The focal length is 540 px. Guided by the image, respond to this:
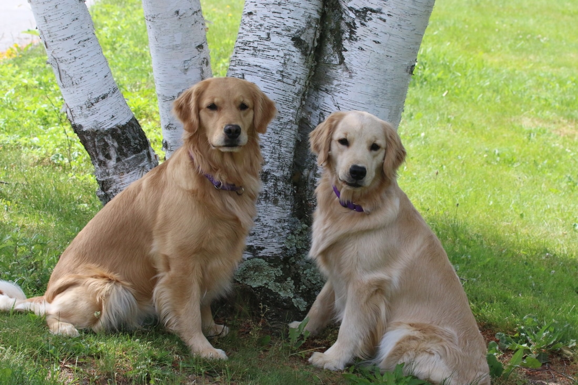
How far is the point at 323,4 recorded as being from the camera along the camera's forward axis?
376 cm

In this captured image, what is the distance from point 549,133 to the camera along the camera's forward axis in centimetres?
986

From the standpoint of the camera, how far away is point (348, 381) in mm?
3205

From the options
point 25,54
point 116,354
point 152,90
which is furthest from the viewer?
point 25,54

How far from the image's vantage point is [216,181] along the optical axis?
11.0 ft

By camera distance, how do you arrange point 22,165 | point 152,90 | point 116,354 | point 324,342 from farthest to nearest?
1. point 152,90
2. point 22,165
3. point 324,342
4. point 116,354

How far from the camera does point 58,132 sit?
7059mm

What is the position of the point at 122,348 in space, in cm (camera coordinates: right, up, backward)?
(-94, -88, -306)

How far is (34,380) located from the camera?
2.57 m

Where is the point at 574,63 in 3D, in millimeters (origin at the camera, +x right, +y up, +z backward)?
(7417, 3363, -14164)

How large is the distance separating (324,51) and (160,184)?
147 cm

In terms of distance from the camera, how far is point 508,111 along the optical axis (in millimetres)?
10484

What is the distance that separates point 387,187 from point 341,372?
1.17 metres

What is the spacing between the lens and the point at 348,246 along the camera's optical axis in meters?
3.38

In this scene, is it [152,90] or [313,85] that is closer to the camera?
[313,85]

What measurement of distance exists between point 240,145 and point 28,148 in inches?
180

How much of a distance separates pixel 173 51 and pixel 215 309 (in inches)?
74.9

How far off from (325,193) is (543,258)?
3.24 m

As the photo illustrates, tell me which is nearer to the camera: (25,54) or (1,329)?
(1,329)

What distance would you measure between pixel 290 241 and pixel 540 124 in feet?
26.3

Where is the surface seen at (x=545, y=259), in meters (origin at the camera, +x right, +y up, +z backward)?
(2.63, -0.69, -5.59)

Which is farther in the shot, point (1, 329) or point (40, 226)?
point (40, 226)

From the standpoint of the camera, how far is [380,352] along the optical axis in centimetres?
339
